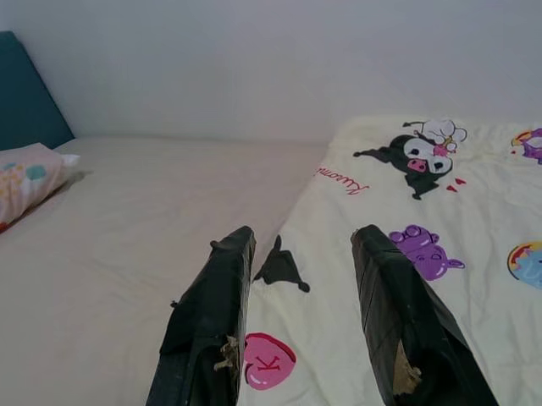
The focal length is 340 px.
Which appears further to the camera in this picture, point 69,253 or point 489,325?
point 69,253

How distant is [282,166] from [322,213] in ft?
0.99

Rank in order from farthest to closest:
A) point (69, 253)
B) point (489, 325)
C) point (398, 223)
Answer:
point (69, 253) > point (398, 223) > point (489, 325)

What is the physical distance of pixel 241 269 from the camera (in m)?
0.08

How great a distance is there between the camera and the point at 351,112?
888 mm

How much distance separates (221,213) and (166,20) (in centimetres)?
57.6

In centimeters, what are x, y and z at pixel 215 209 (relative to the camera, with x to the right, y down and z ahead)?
(-13.0, 2.2, 82.8)

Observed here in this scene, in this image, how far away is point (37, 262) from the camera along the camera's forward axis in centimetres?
81.0

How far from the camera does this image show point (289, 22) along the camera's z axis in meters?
0.84

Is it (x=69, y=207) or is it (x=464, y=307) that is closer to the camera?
(x=464, y=307)

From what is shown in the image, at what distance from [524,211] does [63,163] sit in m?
1.13

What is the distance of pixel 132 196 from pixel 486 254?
32.43 inches

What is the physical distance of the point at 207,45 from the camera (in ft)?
3.12

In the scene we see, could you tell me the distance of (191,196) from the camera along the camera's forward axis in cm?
88.8

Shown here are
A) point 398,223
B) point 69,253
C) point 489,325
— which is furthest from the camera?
point 69,253

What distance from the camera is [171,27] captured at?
963 mm

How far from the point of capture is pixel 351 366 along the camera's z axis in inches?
15.93

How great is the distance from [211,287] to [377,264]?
1.53 inches

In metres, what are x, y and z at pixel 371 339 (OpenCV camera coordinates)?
(0.025, 0.035, 0.086)

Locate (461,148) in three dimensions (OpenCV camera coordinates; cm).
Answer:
(40.7, -11.0, 73.0)

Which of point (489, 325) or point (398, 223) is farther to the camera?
point (398, 223)

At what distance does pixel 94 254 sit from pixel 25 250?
0.672 ft

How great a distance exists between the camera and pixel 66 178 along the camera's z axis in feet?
3.44
